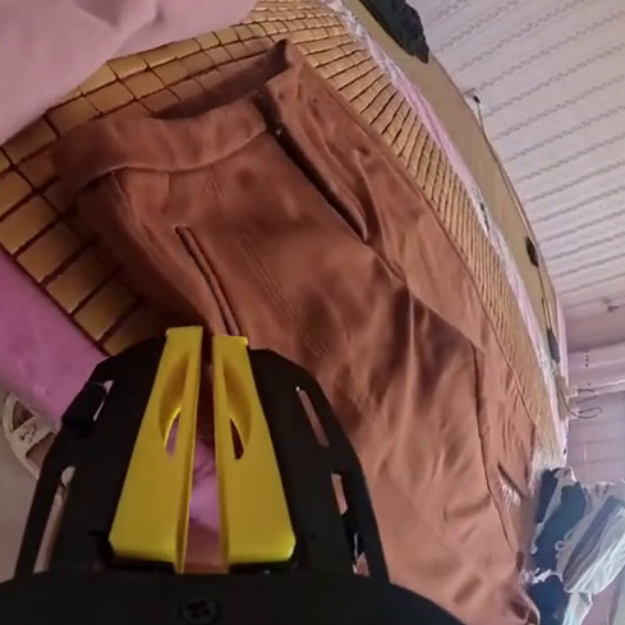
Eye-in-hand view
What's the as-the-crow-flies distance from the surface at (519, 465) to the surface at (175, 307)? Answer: Approx. 39.6 in
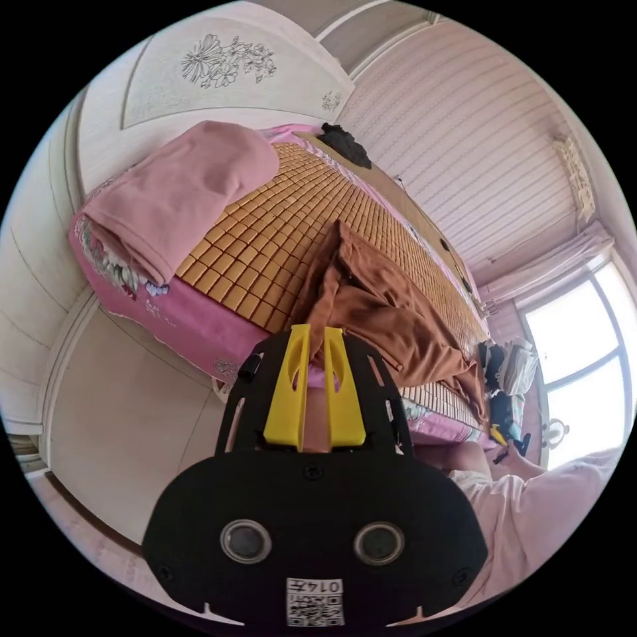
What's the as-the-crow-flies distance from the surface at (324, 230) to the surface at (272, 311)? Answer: Approx. 11.9 in
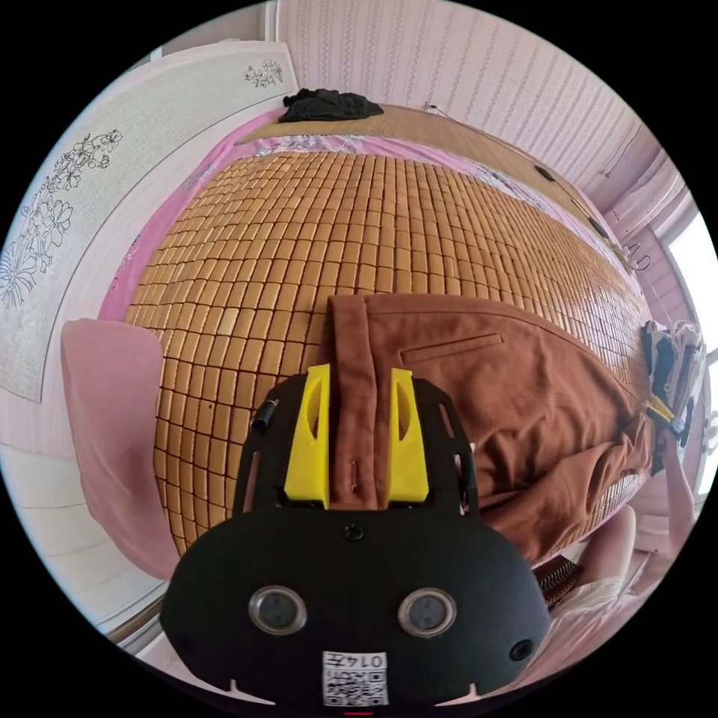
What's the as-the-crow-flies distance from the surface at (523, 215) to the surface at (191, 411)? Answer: Approx. 35.1 in
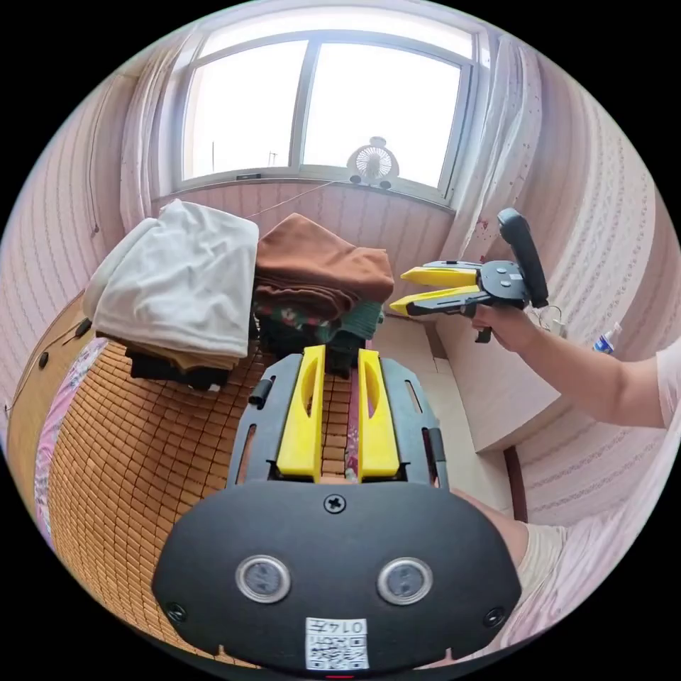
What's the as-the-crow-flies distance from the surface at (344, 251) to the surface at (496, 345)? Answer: Approx. 45.7 in
